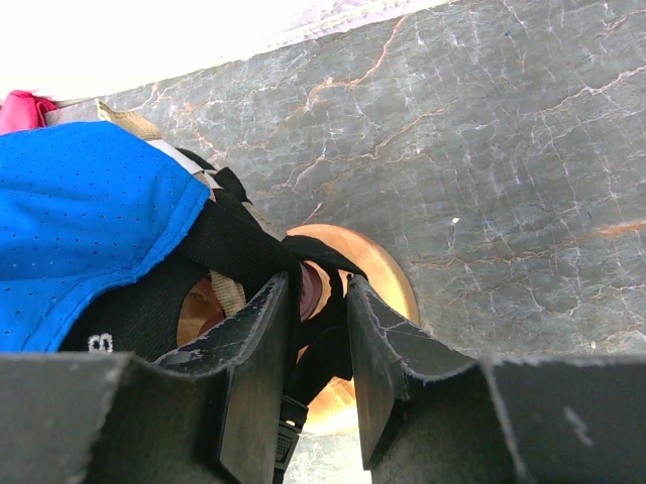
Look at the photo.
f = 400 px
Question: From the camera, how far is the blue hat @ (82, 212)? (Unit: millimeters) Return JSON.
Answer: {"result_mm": 99}

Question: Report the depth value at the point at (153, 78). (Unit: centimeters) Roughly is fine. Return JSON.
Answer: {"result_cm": 46}

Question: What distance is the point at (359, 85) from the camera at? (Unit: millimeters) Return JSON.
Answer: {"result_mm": 316}

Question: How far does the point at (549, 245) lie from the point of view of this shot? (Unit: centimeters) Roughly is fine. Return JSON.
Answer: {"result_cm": 24}

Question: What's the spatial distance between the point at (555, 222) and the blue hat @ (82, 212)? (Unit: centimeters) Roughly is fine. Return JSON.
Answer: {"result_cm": 24}

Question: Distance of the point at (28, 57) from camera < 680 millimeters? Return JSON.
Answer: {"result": true}

